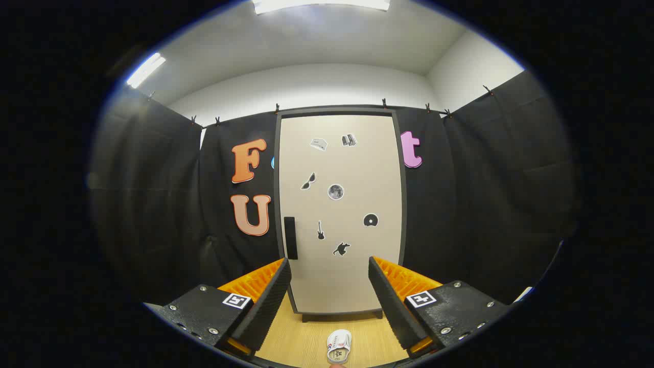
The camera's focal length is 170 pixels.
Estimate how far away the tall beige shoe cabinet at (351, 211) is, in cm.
45.7
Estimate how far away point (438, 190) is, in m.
1.028
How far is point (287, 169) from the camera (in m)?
0.429
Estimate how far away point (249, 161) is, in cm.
95.8
